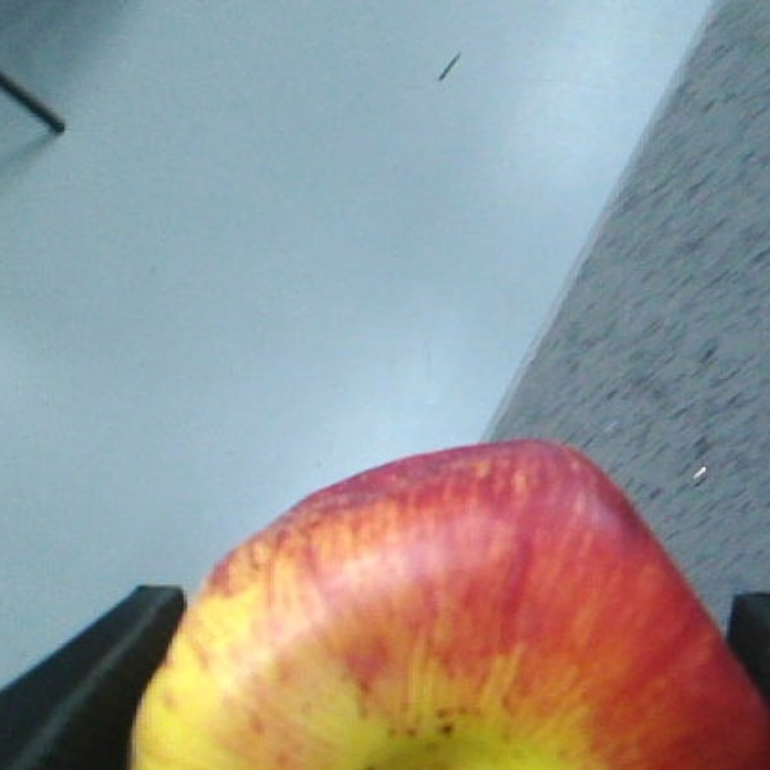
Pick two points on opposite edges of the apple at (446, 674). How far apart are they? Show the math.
Real span ≈ 5.9 cm
Edges: (157, 674), (744, 674)
Span in pixels = 744 - 157 = 587 px
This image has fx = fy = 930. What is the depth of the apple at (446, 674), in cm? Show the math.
Distance from the camera = focal length * real span / span in pixels = 930 * 5.9 / 587 = 9.3 cm
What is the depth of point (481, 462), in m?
0.102
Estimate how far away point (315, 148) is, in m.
1.305
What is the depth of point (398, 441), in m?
1.209
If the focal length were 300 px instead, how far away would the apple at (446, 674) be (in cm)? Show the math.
Distance from the camera = focal length * real span / span in pixels = 300 * 5.9 / 587 = 3.0 cm
